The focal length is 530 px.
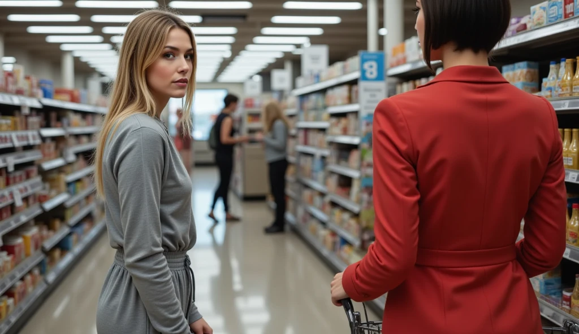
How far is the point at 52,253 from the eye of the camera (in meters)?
5.21

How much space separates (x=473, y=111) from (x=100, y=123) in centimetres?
802

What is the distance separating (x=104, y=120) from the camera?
154 cm

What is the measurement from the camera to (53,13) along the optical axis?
9539mm

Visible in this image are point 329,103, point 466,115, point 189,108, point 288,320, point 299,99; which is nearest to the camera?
point 466,115

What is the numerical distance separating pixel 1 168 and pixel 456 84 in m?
3.75

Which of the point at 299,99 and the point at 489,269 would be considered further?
the point at 299,99

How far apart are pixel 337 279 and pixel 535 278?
68.7 inches

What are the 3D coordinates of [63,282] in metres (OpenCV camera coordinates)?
(-2.27, 1.16, 5.27)

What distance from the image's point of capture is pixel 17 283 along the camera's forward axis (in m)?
4.00

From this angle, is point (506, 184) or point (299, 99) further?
point (299, 99)

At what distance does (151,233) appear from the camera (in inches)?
53.2

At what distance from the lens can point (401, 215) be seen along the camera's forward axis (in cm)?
115

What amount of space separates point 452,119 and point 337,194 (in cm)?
457

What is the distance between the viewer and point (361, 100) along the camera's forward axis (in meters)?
4.69

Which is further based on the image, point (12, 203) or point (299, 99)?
point (299, 99)

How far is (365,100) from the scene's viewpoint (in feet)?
15.4

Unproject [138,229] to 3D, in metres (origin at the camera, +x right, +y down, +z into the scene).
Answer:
(-0.39, 0.16, 1.34)

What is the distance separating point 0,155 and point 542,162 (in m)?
3.78

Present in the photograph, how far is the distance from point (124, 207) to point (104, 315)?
33cm

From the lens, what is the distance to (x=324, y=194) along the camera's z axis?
676 centimetres

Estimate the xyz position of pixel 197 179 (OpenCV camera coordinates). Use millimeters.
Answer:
(-2686, 372, 15391)

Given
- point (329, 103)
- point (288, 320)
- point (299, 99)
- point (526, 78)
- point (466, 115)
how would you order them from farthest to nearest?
1. point (299, 99)
2. point (329, 103)
3. point (288, 320)
4. point (526, 78)
5. point (466, 115)
